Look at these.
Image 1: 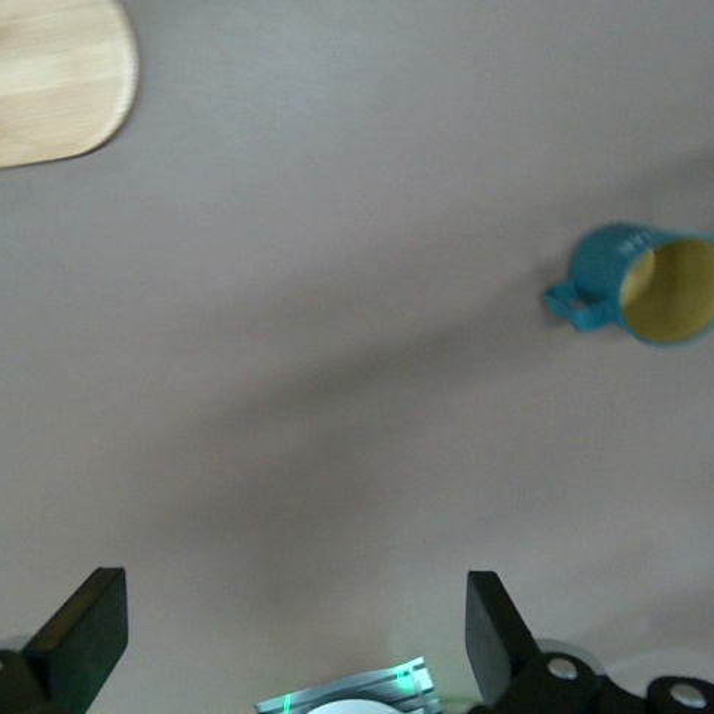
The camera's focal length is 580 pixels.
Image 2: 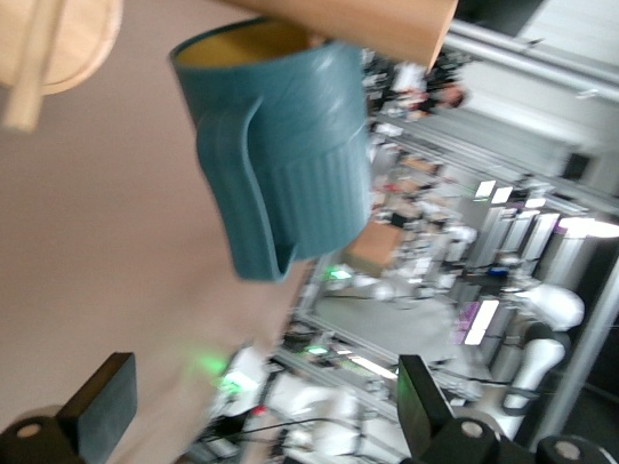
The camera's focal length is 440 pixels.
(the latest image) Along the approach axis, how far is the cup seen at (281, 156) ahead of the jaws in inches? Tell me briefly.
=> 0.7 inches in the pointing direction.
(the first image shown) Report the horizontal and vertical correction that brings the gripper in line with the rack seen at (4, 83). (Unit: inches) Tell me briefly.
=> 9.2 inches left and 9.6 inches up, roughly.
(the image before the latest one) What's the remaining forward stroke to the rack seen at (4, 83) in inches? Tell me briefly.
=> About 11.0 inches.
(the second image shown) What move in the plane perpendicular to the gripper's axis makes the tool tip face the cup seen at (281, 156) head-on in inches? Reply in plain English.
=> Needs 0.2 inches right and 3.0 inches up to point at the cup seen at (281, 156).
